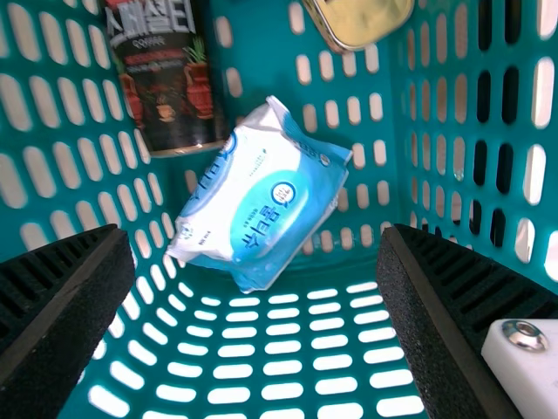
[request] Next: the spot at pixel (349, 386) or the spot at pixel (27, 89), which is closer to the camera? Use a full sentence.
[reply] Looking at the spot at pixel (349, 386) and the spot at pixel (27, 89), the camera sits closer to the spot at pixel (27, 89).
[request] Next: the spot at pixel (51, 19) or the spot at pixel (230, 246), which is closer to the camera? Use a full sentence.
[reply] Looking at the spot at pixel (51, 19) and the spot at pixel (230, 246), the camera sits closer to the spot at pixel (51, 19).
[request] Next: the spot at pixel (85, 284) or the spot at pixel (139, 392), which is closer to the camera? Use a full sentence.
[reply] Looking at the spot at pixel (85, 284) and the spot at pixel (139, 392), the camera sits closer to the spot at pixel (85, 284).
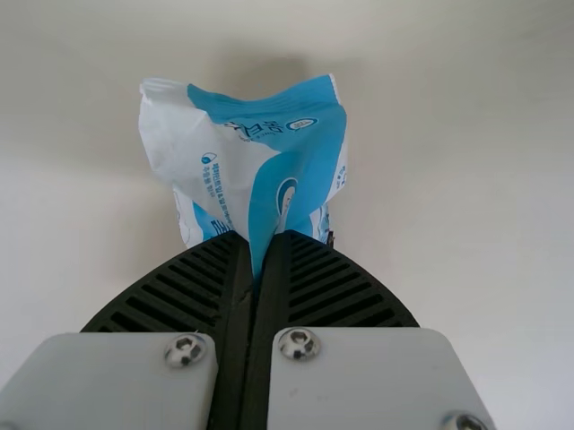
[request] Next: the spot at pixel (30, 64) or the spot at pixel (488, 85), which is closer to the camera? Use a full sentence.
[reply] Looking at the spot at pixel (30, 64) and the spot at pixel (488, 85), the camera sits closer to the spot at pixel (30, 64).
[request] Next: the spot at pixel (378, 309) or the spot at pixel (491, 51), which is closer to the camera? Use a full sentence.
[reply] Looking at the spot at pixel (378, 309) and the spot at pixel (491, 51), the camera sits closer to the spot at pixel (378, 309).
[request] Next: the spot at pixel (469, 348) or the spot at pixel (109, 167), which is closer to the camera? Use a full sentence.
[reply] Looking at the spot at pixel (469, 348) and the spot at pixel (109, 167), the camera sits closer to the spot at pixel (109, 167).
